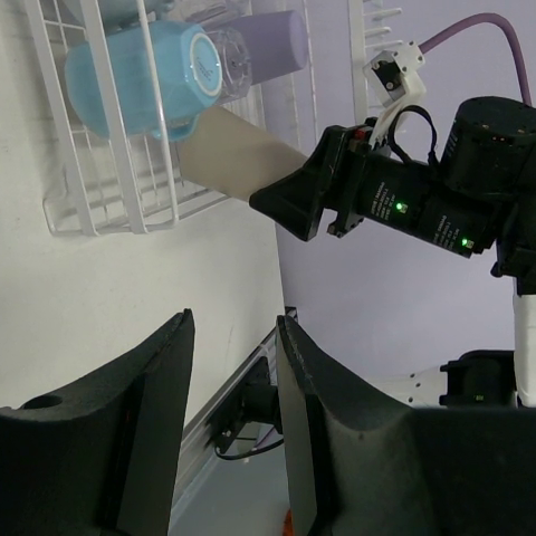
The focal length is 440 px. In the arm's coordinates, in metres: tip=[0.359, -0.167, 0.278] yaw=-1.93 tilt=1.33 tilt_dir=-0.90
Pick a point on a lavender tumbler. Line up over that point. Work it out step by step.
Lavender tumbler: pixel (269, 46)
Going straight down, the gripper lands: left of the picture
Offset right in the picture ≈ 0.271 m
Offset up in the picture ≈ 0.291 m
Picture right, in the arm's axes = (cos(yaw), sin(yaw)) = (cos(-1.93), sin(-1.93)) = (-0.352, -0.936)
Picture up, in the arm's axes = (-sin(yaw), cos(yaw)) = (0.936, -0.352)
Move = offset right × picture right + offset up × picture up = 0.271 × (-0.352, -0.936) + 0.291 × (0.936, -0.352) = (0.177, -0.356) m
New position = tip + move = (0.359, -0.167) + (0.177, -0.356) = (0.536, -0.523) m
Length of the move = √(0.177² + (-0.356)²) = 0.398 m
Lined up already (within 0.02 m)? 0.398 ≥ 0.02, so no
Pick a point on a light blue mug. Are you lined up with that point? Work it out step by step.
Light blue mug: pixel (135, 78)
Going straight down, the gripper lands: left of the picture
Offset right in the picture ≈ 0.110 m
Offset up in the picture ≈ 0.181 m
Picture right, in the arm's axes = (cos(yaw), sin(yaw)) = (cos(-1.93), sin(-1.93)) = (-0.352, -0.936)
Picture up, in the arm's axes = (-sin(yaw), cos(yaw)) = (0.936, -0.352)
Move = offset right × picture right + offset up × picture up = 0.110 × (-0.352, -0.936) + 0.181 × (0.936, -0.352) = (0.131, -0.167) m
New position = tip + move = (0.359, -0.167) + (0.131, -0.167) = (0.490, -0.334) m
Length of the move = √(0.131² + (-0.167)²) = 0.212 m
Lined up (within 0.02 m)? 0.212 ≥ 0.02, so no
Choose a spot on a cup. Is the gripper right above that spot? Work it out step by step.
Cup: pixel (231, 156)
Going straight down, the gripper lands: left of the picture
Offset right in the picture ≈ 0.236 m
Offset up in the picture ≈ 0.159 m
Picture right, in the arm's axes = (cos(yaw), sin(yaw)) = (cos(-1.93), sin(-1.93)) = (-0.352, -0.936)
Picture up, in the arm's axes = (-sin(yaw), cos(yaw)) = (0.936, -0.352)
Move = offset right × picture right + offset up × picture up = 0.236 × (-0.352, -0.936) + 0.159 × (0.936, -0.352) = (0.066, -0.277) m
New position = tip + move = (0.359, -0.167) + (0.066, -0.277) = (0.425, -0.444) m
Length of the move = √(0.066² + (-0.277)²) = 0.285 m
Lined up (within 0.02 m)? 0.285 ≥ 0.02, so no
